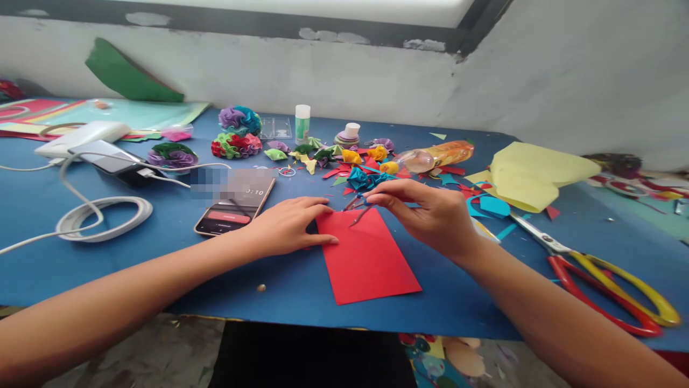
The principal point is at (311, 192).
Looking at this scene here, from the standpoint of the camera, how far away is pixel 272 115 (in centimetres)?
49.4

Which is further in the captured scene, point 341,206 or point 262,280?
point 341,206

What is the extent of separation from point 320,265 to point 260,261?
0.260ft

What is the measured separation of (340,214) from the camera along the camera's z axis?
27.6 cm

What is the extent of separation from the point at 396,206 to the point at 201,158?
0.378 meters

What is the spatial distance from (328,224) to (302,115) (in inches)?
11.03

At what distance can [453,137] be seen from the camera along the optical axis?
1.613 feet

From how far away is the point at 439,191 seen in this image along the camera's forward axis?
0.489ft

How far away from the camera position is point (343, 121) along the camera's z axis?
569 millimetres

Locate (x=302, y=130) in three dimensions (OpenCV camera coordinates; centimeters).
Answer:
(-1.9, -17.4, 35.9)

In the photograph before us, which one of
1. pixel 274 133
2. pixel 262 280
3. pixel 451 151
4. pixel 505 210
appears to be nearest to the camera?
pixel 262 280

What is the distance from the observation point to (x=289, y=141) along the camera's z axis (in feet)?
1.383

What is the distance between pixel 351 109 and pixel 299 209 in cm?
48.1

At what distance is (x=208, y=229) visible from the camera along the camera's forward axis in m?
0.236

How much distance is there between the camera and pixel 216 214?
25.2cm

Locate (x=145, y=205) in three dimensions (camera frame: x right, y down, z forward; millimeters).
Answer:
(-252, 26, 259)

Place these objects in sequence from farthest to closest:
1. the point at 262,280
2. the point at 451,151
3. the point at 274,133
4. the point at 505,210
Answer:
the point at 274,133
the point at 451,151
the point at 505,210
the point at 262,280

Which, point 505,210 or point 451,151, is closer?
point 505,210

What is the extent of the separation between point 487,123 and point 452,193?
2.011ft

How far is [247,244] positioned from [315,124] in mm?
544

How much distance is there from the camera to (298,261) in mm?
226

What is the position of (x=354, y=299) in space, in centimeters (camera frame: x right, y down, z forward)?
(4.9, 16.1, 19.4)
